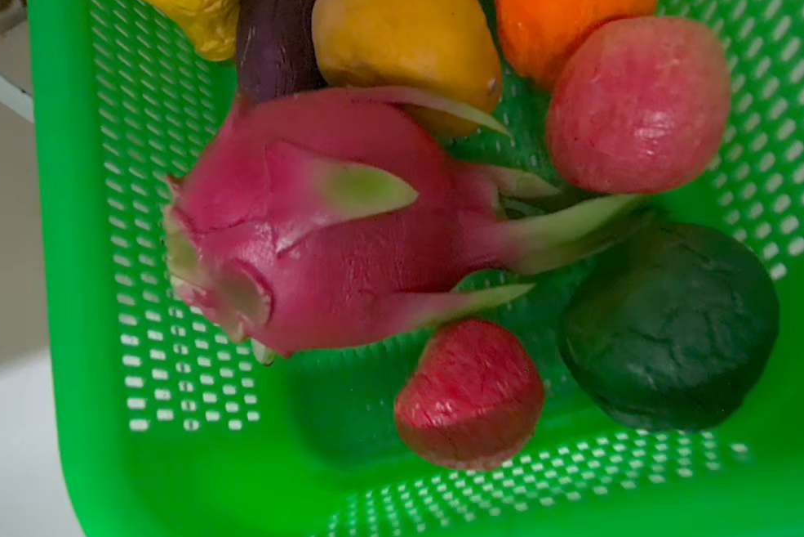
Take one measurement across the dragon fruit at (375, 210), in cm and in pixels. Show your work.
Physical span ≈ 14.4 cm
Edge pixels: (167, 244), (544, 183)
Span in pixels = √((544 − 167)² + (244 − 183)²) = 382 px
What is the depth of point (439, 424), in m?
0.188
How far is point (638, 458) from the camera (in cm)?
16.8
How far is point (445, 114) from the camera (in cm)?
20.3
